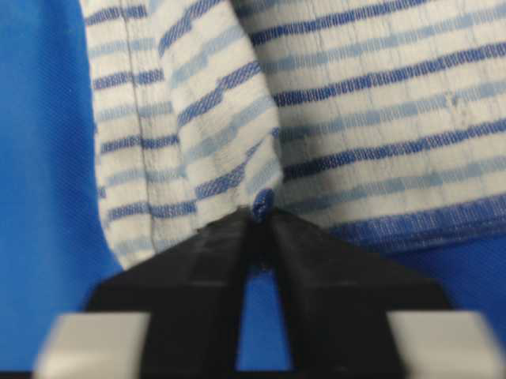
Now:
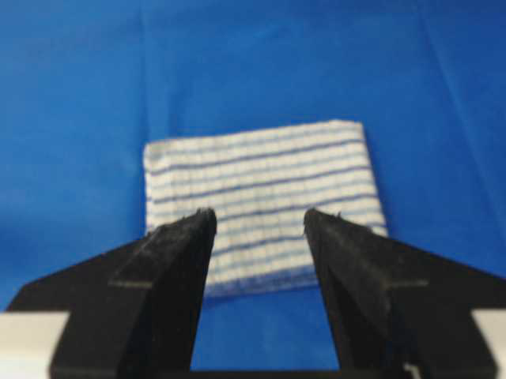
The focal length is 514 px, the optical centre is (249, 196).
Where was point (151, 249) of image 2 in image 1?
on the gripper
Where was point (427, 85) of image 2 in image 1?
out of view
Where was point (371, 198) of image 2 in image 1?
out of view
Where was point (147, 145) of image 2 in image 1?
out of view
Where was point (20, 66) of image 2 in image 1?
out of view
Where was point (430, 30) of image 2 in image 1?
out of view
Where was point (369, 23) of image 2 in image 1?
out of view
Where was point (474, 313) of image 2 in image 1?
on the gripper
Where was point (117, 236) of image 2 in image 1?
[34, 165]
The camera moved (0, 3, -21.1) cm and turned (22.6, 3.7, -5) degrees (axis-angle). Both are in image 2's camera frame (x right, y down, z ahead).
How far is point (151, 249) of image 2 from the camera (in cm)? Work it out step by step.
Match in image 1: it moves with the camera, so can't triangulate
Depth ~ 11.5 cm
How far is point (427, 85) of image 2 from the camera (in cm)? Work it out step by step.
Match in image 1: out of view, so can't triangulate
Depth ~ 47.8 cm
